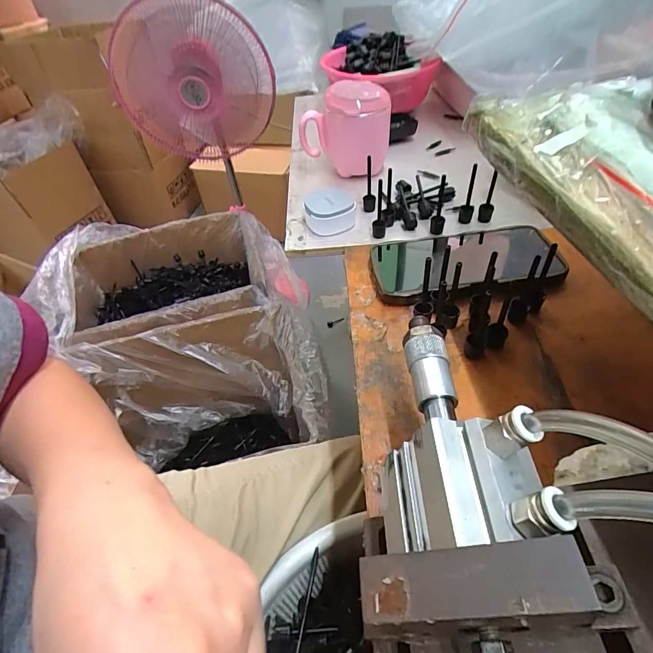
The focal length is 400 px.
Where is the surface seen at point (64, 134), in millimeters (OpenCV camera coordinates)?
(-974, -711, 1467)

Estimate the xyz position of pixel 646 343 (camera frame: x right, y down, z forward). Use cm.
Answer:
(23.9, 1.3, 29.6)

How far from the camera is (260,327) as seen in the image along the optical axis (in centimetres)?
74.1

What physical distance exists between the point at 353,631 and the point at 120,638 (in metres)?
0.28

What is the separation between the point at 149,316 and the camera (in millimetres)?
757

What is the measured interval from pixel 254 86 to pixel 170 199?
3.120 feet

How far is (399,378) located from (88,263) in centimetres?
99.2

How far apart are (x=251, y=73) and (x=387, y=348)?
2.757 ft

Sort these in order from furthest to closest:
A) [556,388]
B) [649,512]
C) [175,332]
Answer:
1. [175,332]
2. [556,388]
3. [649,512]

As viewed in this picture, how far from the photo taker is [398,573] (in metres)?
0.13

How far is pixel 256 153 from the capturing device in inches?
57.30

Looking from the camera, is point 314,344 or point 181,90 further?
point 181,90

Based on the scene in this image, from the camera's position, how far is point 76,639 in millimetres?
129

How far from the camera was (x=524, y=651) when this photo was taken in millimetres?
160

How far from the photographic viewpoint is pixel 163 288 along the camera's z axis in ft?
3.22

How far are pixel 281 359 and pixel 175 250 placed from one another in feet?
1.58

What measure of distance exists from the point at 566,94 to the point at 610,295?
17.8 centimetres

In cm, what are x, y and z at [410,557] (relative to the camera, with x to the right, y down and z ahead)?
(2.9, 7.9, 13.6)

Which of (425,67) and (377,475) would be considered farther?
(425,67)

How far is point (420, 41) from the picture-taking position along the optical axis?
1.881 ft

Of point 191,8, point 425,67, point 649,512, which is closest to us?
point 649,512

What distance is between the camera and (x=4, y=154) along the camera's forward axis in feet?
5.01

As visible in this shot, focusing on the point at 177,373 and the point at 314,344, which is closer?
the point at 314,344
